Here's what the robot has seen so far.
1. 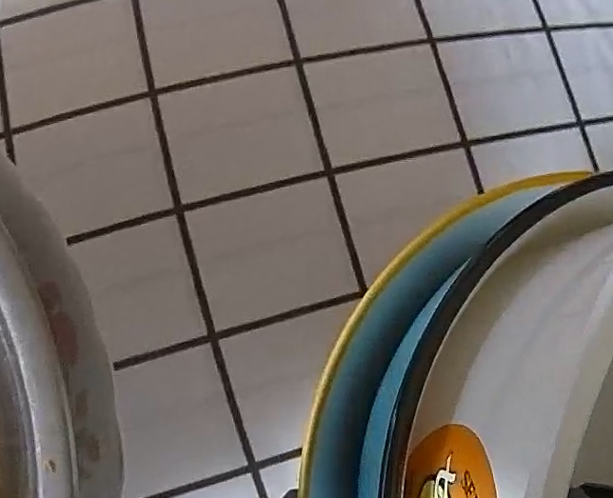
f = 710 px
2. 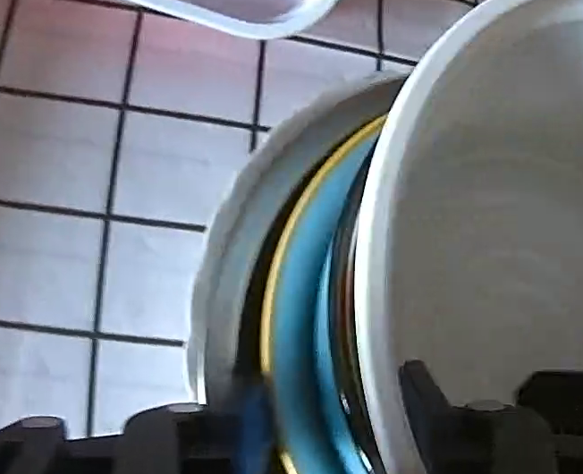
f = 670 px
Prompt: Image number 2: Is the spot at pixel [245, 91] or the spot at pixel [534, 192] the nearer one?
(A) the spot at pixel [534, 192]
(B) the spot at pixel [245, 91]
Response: A

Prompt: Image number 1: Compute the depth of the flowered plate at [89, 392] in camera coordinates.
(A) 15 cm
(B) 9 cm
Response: A

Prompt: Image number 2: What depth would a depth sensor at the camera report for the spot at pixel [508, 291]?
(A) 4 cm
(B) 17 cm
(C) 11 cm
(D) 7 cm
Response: B

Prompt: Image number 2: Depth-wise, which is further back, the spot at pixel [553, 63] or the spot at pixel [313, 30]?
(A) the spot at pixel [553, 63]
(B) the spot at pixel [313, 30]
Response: B

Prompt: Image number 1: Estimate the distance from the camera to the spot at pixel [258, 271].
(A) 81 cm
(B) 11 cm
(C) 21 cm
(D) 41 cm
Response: C

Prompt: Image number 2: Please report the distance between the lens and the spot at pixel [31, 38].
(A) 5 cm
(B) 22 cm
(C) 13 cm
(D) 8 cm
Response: B

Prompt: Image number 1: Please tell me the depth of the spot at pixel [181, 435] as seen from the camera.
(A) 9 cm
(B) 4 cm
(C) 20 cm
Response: C

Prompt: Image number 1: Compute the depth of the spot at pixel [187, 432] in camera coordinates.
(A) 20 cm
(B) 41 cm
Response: A

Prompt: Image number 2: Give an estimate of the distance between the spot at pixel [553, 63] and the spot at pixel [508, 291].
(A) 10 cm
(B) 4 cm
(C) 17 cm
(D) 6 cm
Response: D

